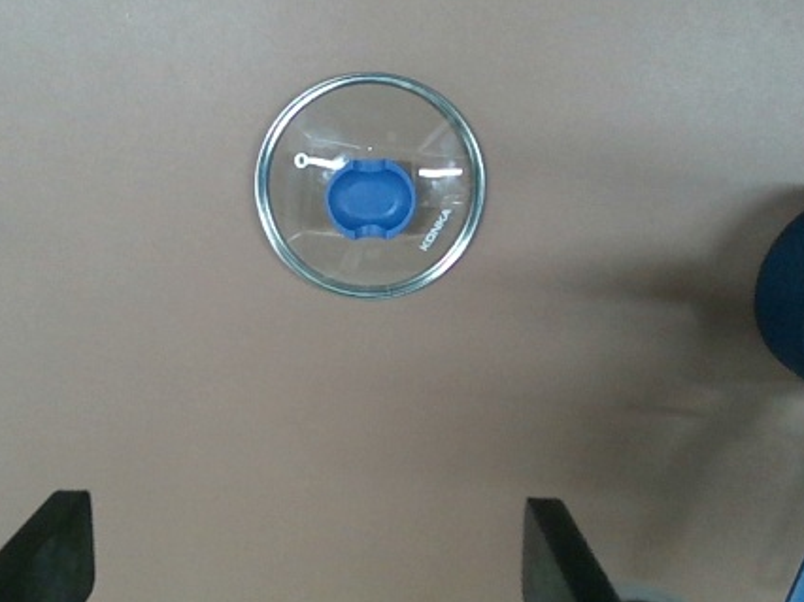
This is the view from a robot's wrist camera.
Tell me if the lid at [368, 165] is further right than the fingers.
yes
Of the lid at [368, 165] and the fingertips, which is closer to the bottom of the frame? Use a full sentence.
The fingertips are nearer the bottom of the frame than the lid at [368, 165].
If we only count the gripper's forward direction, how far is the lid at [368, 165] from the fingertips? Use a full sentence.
The forward distance from the fingertips along the gripper's pointing direction to the lid at [368, 165] is 0.348 m.
